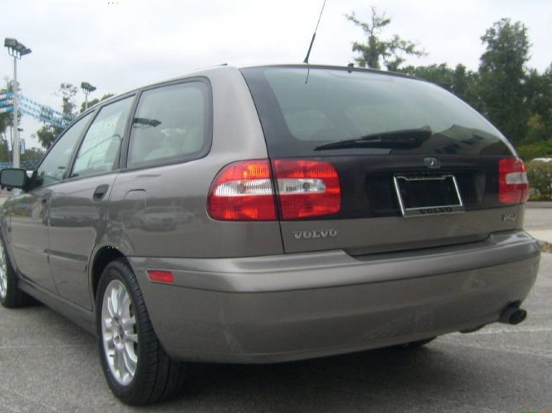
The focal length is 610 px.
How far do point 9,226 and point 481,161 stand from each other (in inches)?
151

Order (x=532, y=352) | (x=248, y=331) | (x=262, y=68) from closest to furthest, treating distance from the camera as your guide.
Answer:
(x=248, y=331) → (x=262, y=68) → (x=532, y=352)

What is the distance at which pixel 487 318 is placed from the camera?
2916 mm

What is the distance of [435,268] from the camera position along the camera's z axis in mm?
2656

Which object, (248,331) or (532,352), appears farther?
(532,352)

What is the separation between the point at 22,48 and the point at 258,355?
107 ft

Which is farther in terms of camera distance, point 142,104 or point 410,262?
point 142,104

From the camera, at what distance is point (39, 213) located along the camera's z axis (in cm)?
430

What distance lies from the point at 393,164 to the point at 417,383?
1.33 metres

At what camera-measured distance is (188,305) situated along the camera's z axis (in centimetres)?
256

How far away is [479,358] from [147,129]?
241cm

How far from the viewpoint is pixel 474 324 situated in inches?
113

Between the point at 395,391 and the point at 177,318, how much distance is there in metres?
1.28

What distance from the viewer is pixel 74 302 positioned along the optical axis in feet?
12.4

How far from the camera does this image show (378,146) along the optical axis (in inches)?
106

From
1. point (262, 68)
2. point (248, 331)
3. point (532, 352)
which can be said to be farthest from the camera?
point (532, 352)

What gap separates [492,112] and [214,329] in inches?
2344

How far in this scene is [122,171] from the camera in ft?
10.8

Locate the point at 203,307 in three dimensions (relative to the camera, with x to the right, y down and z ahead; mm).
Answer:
(-297, 414, 2502)

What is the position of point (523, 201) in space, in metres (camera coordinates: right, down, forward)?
(1.30, -0.03, 3.22)

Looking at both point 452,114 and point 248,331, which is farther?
point 452,114

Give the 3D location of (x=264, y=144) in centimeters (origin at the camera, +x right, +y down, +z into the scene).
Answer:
(-5, -26, 255)

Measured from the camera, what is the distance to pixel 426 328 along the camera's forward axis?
2681mm
